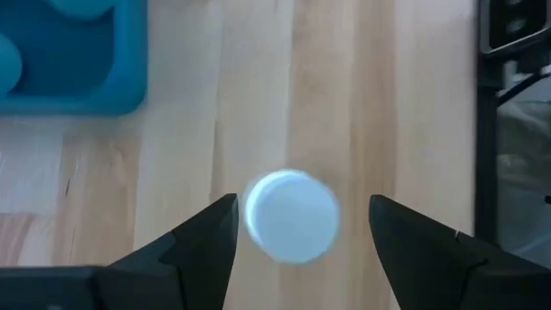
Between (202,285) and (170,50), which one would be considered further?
(170,50)

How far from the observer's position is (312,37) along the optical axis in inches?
8.43

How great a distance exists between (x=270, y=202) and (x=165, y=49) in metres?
0.137

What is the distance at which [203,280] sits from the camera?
0.231 ft

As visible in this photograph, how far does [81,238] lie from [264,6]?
0.200 metres

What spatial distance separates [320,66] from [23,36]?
19.4 cm

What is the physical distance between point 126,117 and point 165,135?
2.7 cm

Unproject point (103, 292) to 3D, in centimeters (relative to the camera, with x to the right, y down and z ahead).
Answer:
(-2.2, 1.7, 3.7)

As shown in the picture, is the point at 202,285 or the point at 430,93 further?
the point at 430,93

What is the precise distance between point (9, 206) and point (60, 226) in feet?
0.100

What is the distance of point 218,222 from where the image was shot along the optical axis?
3.18 inches

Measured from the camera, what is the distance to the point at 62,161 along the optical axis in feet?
0.608

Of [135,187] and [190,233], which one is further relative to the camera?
[135,187]

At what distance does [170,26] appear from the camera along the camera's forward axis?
0.198 m

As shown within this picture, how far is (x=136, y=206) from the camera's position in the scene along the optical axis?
19.4 centimetres

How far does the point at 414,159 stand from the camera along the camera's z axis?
0.224 meters

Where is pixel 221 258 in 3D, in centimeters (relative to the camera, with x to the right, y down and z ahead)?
(-1.6, 3.0, 8.3)

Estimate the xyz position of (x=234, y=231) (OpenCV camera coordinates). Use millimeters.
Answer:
(-13, 25, 96)

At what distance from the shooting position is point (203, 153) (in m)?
0.199

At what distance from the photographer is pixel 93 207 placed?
189 mm

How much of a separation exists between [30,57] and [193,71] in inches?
3.88
